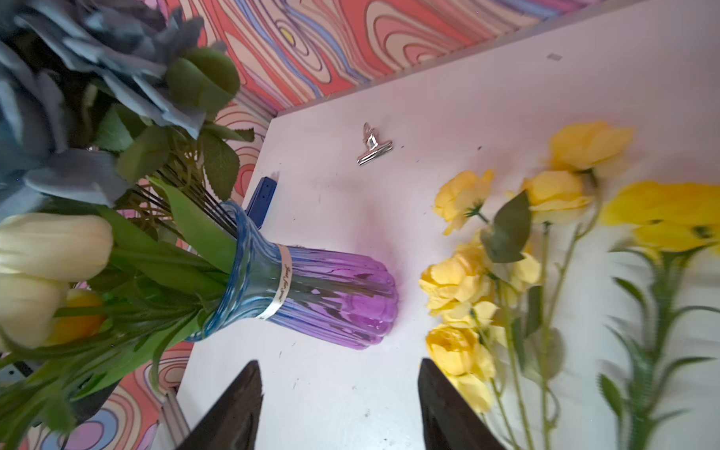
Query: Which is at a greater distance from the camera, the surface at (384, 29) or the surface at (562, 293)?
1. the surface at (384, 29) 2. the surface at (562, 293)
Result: 1
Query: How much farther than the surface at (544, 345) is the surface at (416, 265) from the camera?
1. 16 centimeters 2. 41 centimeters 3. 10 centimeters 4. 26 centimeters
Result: 3
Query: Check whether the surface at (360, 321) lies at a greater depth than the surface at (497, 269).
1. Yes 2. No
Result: 1
